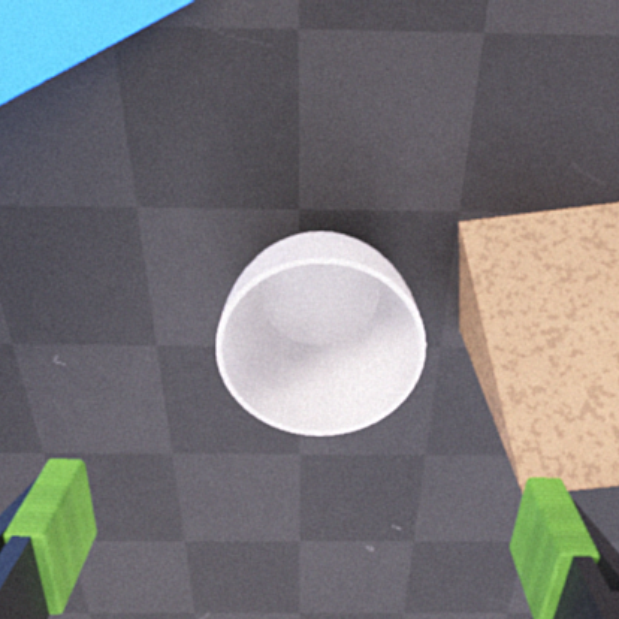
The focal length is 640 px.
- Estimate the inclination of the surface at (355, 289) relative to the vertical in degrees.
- 90°
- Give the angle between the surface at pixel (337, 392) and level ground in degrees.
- 80°
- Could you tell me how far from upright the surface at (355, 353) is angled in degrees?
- 25°
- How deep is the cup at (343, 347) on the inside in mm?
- 35 millimetres
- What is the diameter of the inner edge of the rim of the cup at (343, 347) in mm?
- 53 millimetres
